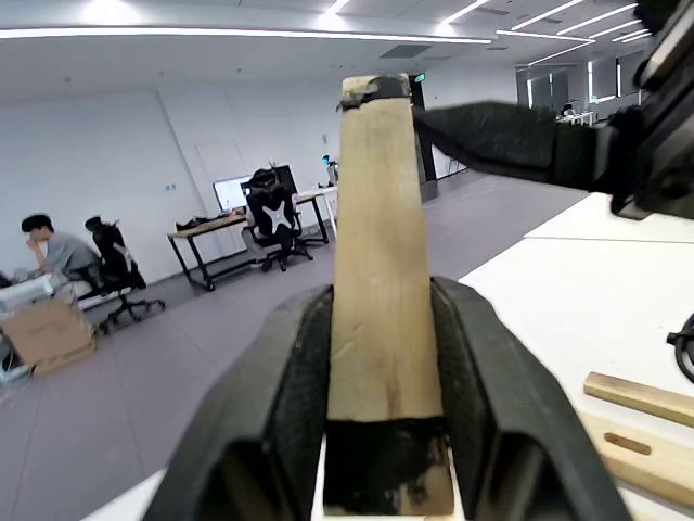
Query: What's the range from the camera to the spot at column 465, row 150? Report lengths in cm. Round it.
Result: 12 centimetres.
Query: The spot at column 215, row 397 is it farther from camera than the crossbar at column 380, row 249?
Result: Nope.
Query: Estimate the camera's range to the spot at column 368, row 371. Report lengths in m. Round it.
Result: 0.08 metres.
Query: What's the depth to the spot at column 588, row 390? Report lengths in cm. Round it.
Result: 30 centimetres.
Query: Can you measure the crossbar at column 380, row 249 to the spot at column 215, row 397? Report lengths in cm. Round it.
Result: 6 centimetres.
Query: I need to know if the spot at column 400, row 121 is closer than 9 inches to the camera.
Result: Yep.
